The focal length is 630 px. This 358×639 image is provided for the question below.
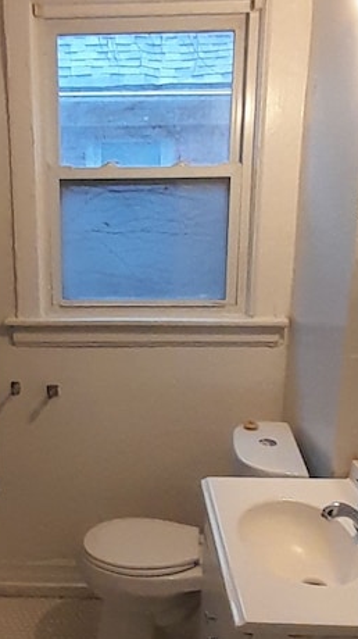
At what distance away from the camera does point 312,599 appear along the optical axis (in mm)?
1149

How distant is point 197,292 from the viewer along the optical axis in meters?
2.28

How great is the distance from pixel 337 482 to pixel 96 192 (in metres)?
1.25

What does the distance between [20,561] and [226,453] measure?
2.96 feet

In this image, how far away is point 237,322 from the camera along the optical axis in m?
2.22

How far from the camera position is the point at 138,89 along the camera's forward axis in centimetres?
219

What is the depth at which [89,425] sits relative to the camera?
2.26 m

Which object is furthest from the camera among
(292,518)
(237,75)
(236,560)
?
(237,75)

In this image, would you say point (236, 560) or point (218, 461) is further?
point (218, 461)

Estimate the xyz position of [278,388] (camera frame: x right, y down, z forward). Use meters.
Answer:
(0.34, 0.26, 2.27)

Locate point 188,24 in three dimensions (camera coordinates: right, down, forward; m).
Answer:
(0.02, -0.93, 2.14)

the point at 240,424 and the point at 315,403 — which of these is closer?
the point at 315,403

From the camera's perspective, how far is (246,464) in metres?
1.87

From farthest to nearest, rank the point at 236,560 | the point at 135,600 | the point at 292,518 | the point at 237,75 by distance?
1. the point at 237,75
2. the point at 135,600
3. the point at 292,518
4. the point at 236,560

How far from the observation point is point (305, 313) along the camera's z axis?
6.70 ft

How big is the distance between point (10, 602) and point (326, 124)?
1.99 metres

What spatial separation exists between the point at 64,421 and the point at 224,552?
1.09m

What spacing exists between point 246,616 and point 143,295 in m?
1.36

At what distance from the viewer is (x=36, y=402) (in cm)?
223

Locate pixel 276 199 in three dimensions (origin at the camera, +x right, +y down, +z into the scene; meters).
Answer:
(0.31, -0.38, 2.19)

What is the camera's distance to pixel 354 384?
1641mm

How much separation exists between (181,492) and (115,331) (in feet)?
2.17
